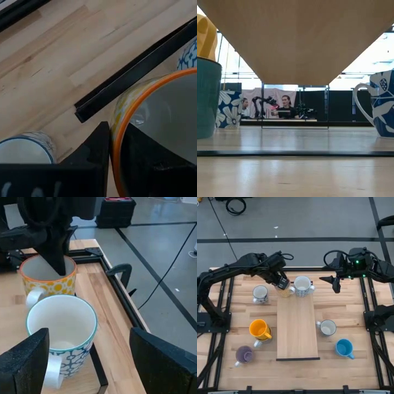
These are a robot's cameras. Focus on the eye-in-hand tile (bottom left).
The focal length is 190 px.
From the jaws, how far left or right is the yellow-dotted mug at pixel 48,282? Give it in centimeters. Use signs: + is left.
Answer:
+4.6
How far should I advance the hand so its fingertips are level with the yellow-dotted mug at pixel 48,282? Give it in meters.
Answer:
0.159
